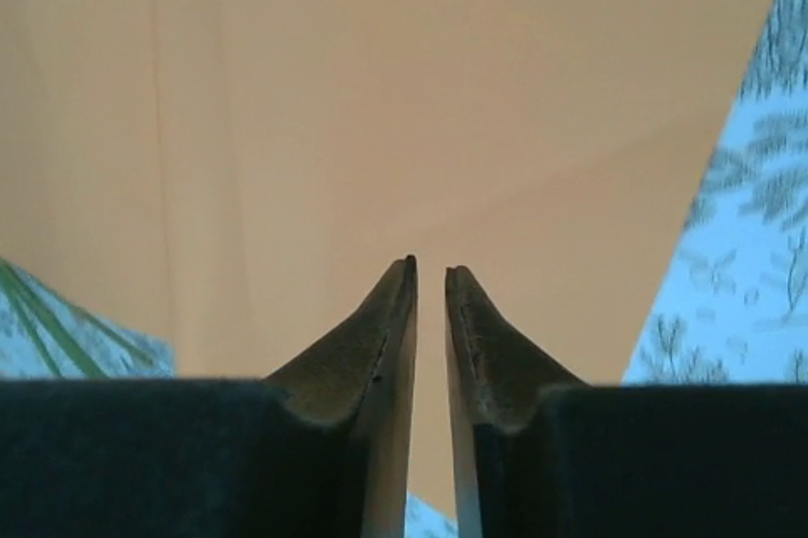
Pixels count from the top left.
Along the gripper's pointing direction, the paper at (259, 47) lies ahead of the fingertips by 7 inches.
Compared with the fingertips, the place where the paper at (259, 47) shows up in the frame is higher.
